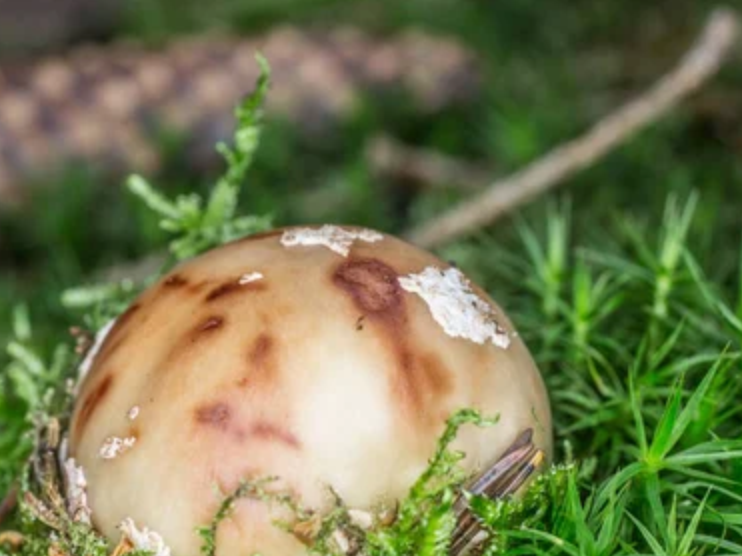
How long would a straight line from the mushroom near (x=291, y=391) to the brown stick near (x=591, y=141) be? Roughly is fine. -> Around 10 centimetres.
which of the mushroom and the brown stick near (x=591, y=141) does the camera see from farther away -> The brown stick.
